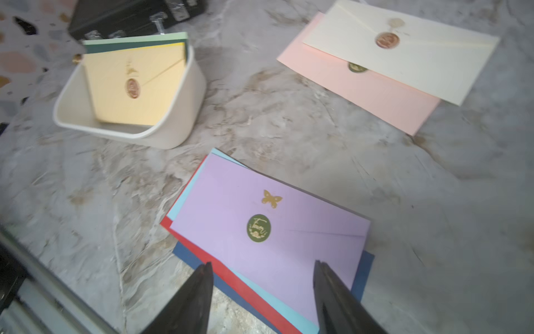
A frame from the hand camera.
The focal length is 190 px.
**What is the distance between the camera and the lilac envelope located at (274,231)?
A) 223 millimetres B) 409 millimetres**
A

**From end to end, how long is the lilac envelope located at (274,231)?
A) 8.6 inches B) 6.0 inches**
A

